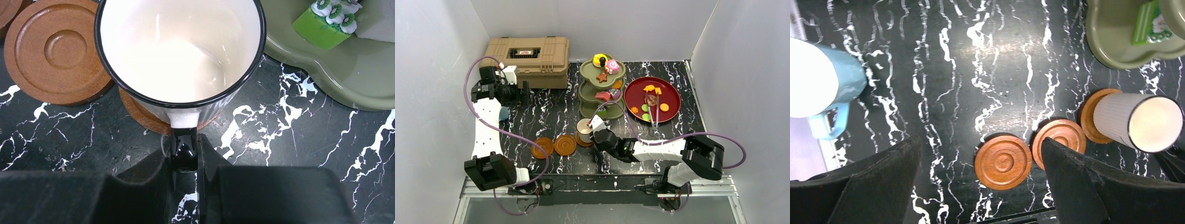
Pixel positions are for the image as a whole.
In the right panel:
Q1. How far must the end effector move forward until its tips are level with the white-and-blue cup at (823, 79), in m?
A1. 0.081 m

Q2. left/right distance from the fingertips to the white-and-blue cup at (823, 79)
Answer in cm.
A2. left by 16.9 cm

